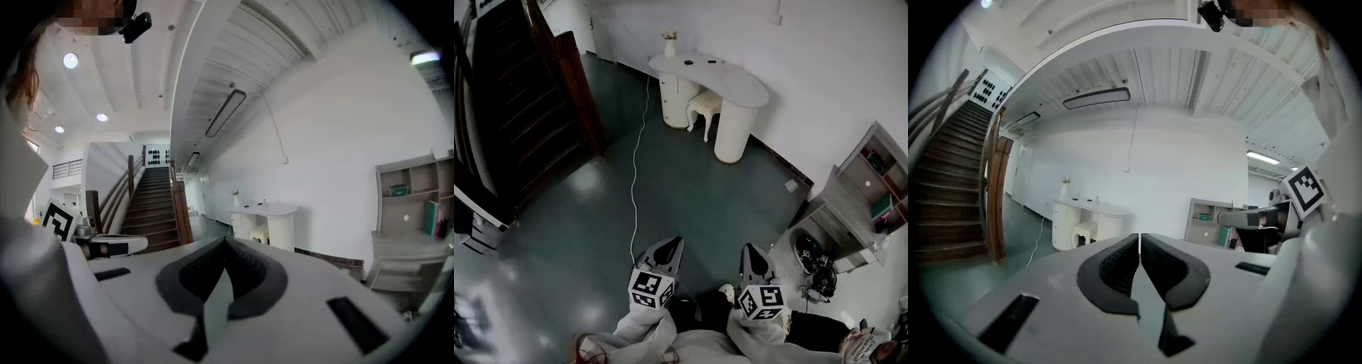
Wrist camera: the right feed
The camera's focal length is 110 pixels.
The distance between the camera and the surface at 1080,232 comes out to 1.18m.
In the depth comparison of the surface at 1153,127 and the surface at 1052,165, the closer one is the surface at 1153,127.
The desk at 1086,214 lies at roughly 1.58m from the camera.
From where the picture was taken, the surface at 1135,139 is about 1.65m away.
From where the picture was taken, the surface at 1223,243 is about 1.09m away.
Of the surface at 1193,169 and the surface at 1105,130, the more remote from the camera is the surface at 1105,130.
